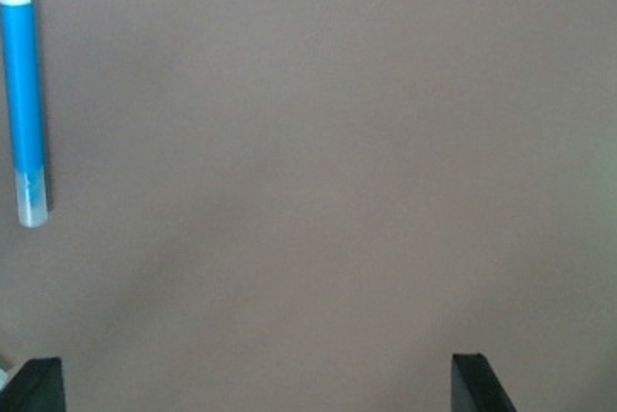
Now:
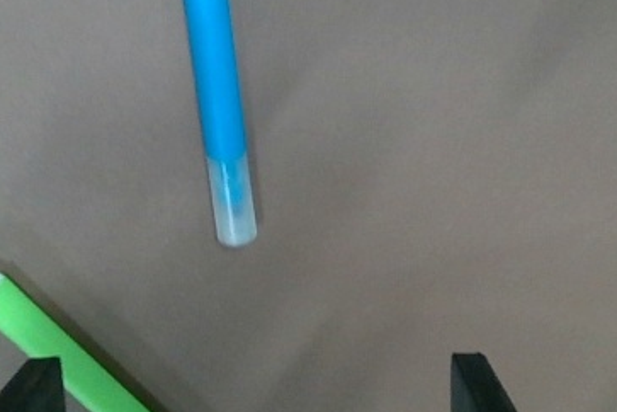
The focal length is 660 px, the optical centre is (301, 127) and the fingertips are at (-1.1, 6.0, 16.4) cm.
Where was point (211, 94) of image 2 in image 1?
[20, 130]
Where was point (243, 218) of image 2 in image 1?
[38, 210]
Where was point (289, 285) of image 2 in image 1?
[69, 252]
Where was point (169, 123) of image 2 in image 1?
out of view
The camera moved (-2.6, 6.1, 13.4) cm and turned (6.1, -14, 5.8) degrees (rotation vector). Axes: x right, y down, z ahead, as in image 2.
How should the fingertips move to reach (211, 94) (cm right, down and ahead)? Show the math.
Same point in image 1: (20, 130)
Lens distortion: small
Corrected for the turn = (20, 130) rotated by (-6.1, 14, -5.8) degrees = (199, 217)
Parallax in y = 217 - 94 = 123 px
Pixels from centre = 217 - 127 = 90 px
Depth = (focal length * move down - pixels from centre * move ahead) / parallax = (660 * 6.1 - 90 * 13.4) / 123 = (4026 - 1206) / 123 = 2820 / 123 = 22.9 cm
Right of the camera = (x - centre x) * depth / focal length = (211 - 301) * 22.9 / 660 = -3.1 cm
Down from the camera = (y - centre y) * depth / focal length = (94 - 127) * 22.9 / 660 = -1.1 cm
Offset = (right, down, depth) - fingertips = (-3.1, -1.1, 22.9) - (-1.1, 6.0, 16.4) = (-2.0, -7.1, 6.5) cm
Between the fingers? no
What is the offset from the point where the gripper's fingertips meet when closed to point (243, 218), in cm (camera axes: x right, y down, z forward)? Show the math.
Same point in image 1: (38, 210)
Lens distortion: small
Corrected for the turn = (38, 210) rotated by (-6.1, 14, -5.8) degrees = (221, 293)
Parallax in y = 293 - 218 = 75 px
Pixels from centre = 293 - 127 = 166 px
Depth = (focal length * move down - pixels from centre * move ahead) / parallax = (660 * 6.1 - 166 * 13.4) / 75 = (4026 - 2224.4) / 75 = 1801.6 / 75 = 24.0 cm
Right of the camera = (x - centre x) * depth / focal length = (243 - 301) * 24.0 / 660 = -2.1 cm
Down from the camera = (y - centre y) * depth / focal length = (218 - 127) * 24.0 / 660 = 3.3 cm
Offset = (right, down, depth) - fingertips = (-2.1, 3.3, 24.0) - (-1.1, 6.0, 16.4) = (-1.0, -2.7, 7.6) cm
Between the fingers? no
